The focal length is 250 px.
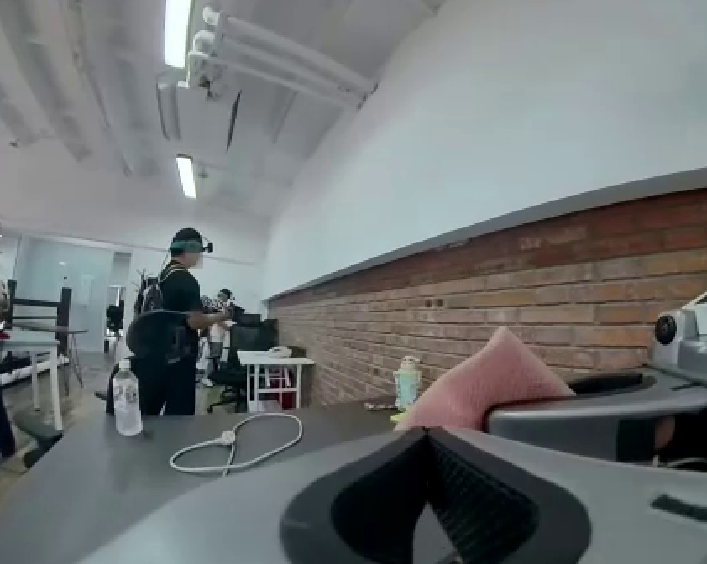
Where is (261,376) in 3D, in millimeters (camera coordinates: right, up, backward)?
(-822, -798, -2138)

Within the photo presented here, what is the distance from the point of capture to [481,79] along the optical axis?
30.46 inches

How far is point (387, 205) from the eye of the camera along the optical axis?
1242 mm

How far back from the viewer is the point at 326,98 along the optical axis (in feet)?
6.055

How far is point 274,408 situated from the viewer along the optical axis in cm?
232.2

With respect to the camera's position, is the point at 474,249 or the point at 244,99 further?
the point at 244,99

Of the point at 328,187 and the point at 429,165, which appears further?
the point at 328,187

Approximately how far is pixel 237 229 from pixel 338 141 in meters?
3.638

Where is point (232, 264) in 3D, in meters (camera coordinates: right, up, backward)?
(-2.401, 0.364, -5.063)

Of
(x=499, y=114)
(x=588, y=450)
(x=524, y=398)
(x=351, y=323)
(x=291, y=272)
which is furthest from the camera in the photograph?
(x=291, y=272)

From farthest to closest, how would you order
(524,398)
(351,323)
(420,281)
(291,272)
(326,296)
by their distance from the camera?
(291,272) > (326,296) > (351,323) > (420,281) > (524,398)

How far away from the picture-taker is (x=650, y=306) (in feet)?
1.104

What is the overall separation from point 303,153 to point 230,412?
131.28 inches

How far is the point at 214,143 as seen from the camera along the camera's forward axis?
8.949ft

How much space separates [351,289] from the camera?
1764mm

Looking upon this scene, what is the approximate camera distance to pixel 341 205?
1.816 m

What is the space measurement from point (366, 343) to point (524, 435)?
1445mm

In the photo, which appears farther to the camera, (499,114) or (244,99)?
(244,99)

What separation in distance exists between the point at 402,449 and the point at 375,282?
1.420 meters

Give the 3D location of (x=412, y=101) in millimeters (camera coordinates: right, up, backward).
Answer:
(266, 981, -1206)

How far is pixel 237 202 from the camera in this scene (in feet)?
16.224

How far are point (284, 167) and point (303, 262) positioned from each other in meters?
1.921

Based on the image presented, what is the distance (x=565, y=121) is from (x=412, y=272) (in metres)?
0.867
